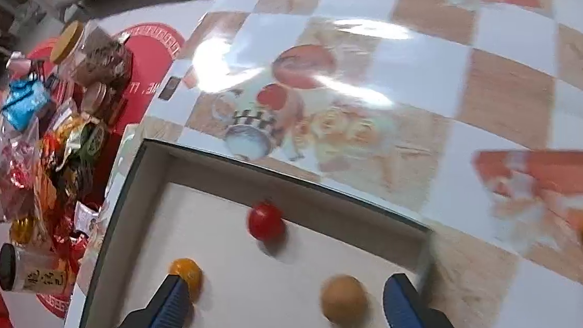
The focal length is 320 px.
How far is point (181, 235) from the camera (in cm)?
22.8
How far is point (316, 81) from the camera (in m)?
0.22
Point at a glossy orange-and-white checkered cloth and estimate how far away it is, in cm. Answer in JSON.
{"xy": [449, 50], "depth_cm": 18.5}
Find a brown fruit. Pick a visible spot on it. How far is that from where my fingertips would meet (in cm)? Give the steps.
Where the fingertips would meet: pixel (288, 285), depth ≈ 12.9 cm
Brown fruit: pixel (343, 300), depth ≈ 15.4 cm
Forward = object depth − fingertip depth = 15.4 − 12.9 = 2.5 cm
Right of the fingertips ≈ 2.8 cm
Down from the fingertips ≈ 1.5 cm
Total distance = √(forward² + right² + down²) = √(2.5² + 2.8² + 1.5²) = 4.0 cm
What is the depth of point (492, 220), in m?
0.15
